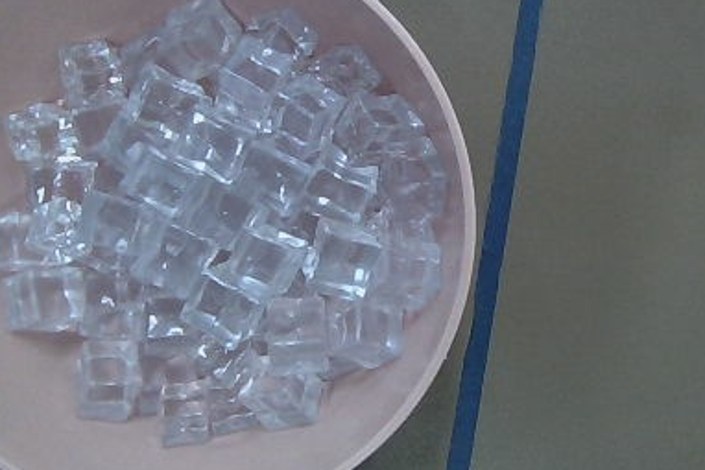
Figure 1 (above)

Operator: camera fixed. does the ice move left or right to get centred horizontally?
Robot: right
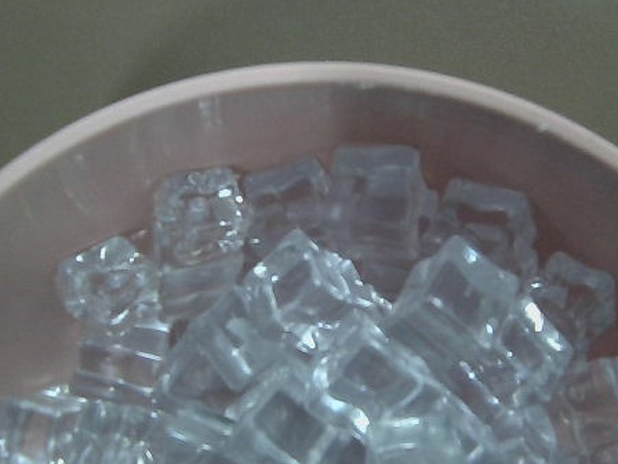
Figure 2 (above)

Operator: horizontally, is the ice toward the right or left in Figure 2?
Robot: left
